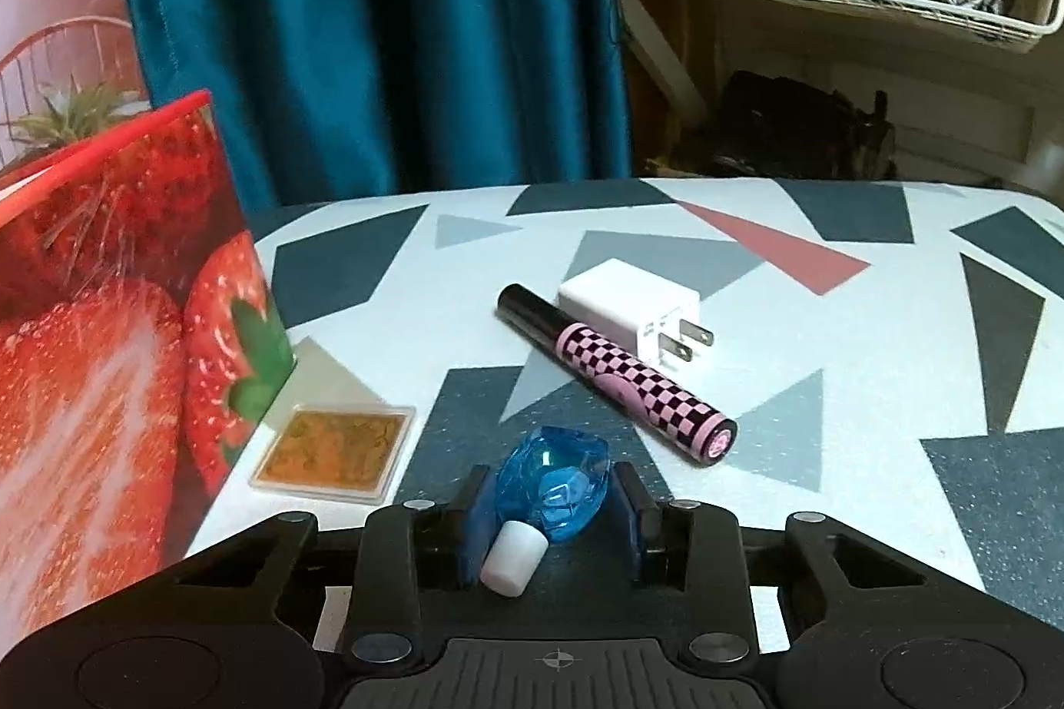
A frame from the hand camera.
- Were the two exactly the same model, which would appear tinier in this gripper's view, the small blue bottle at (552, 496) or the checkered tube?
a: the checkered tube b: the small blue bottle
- a
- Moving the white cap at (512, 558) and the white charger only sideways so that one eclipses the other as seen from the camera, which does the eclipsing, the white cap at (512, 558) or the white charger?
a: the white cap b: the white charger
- a
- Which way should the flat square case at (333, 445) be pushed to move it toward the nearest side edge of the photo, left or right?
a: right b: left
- b
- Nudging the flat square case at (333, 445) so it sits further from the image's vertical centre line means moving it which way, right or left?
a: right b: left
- b
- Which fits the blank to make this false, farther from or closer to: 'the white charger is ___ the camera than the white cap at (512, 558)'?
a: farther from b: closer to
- b
